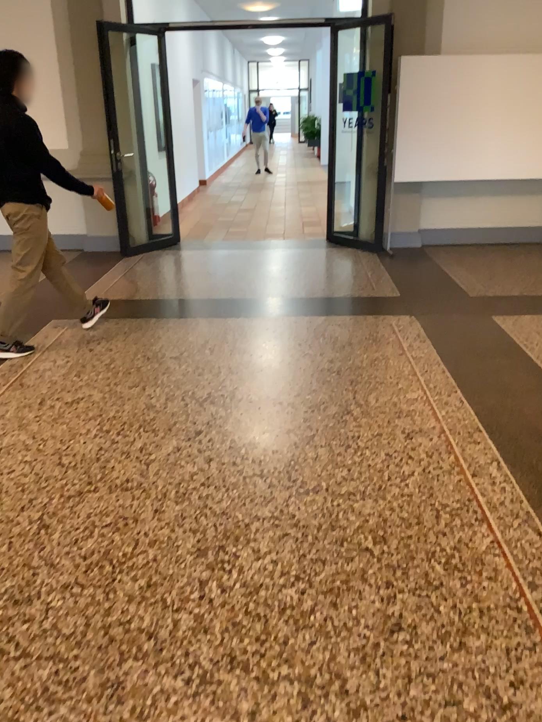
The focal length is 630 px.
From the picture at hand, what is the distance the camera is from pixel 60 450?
2.91 metres

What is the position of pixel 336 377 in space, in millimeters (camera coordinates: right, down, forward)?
(378, 94, 3614)

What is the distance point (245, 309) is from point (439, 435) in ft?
7.15

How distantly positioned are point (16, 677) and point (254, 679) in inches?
26.0

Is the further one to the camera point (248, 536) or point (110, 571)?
point (248, 536)

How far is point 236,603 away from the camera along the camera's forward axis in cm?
198

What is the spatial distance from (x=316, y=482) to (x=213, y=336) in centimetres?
188

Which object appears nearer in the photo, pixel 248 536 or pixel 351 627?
pixel 351 627

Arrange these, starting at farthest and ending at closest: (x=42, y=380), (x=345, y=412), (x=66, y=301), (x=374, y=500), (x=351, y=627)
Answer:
(x=66, y=301), (x=42, y=380), (x=345, y=412), (x=374, y=500), (x=351, y=627)

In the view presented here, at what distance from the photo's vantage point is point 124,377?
3.68m

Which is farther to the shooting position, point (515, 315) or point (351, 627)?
point (515, 315)

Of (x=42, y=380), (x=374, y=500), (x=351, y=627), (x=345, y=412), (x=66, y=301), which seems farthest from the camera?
(x=66, y=301)

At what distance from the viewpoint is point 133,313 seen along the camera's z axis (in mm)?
4734

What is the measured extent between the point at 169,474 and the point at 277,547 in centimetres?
68

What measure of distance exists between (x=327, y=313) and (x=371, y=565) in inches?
108

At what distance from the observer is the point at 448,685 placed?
1.70 m

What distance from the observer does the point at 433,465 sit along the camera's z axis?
2.72 metres

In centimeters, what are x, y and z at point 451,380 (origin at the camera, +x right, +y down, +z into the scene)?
(101, 11, 353)

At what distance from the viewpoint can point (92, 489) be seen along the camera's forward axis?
2.61 meters

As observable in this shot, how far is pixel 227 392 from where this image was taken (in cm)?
347

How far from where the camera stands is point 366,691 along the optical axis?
5.54ft

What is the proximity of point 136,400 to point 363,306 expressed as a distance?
210 cm

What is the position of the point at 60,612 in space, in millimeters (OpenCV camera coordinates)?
(-657, 784, 1968)
